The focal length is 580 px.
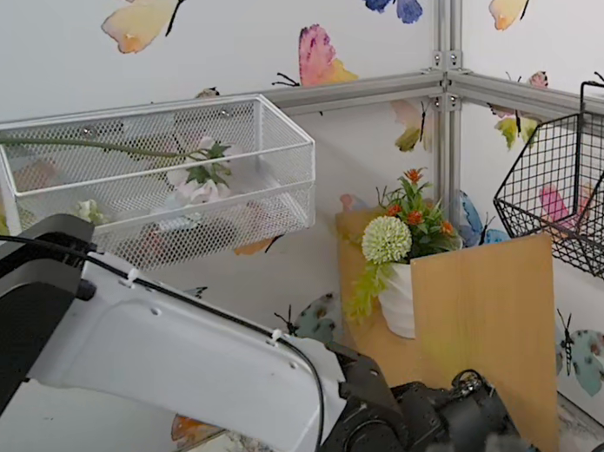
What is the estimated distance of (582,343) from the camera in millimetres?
747

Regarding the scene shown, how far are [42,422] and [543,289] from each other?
59.8 cm

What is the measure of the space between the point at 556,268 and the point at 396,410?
46.3cm

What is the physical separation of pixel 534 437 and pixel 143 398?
42.0 cm

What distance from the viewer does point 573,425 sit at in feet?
2.417

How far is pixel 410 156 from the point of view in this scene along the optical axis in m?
0.926

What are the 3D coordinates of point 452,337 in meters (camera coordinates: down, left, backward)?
(0.100, -0.147, -0.559)

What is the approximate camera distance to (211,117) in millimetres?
726

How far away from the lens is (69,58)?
2.333ft

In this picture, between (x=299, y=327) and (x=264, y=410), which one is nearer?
(x=264, y=410)

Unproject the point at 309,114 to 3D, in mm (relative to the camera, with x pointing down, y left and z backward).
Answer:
(-147, -17, -838)

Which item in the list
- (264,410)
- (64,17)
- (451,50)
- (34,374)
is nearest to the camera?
(34,374)

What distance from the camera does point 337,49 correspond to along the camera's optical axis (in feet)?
2.670

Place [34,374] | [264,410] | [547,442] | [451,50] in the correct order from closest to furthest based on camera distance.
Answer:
1. [34,374]
2. [264,410]
3. [547,442]
4. [451,50]

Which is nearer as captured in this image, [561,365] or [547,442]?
[547,442]

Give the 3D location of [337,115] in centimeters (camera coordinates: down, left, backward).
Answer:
(-15.0, -5.7, -85.4)

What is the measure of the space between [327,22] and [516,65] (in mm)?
270

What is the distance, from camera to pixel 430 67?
877 millimetres

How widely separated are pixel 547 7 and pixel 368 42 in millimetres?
260

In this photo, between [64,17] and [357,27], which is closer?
[64,17]

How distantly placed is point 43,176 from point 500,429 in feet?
1.635

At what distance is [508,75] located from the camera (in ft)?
2.538

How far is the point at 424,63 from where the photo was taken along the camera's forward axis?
34.23 inches
